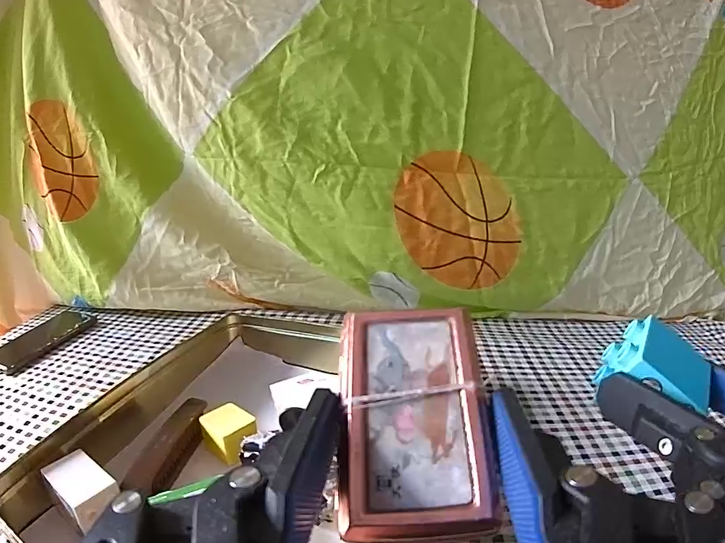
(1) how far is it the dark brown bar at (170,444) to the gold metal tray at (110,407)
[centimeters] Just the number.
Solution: 5.3
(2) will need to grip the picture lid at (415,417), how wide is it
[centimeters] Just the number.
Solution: 3.8
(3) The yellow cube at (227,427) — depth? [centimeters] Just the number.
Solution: 22.9
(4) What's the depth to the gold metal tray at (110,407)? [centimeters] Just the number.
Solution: 20.3
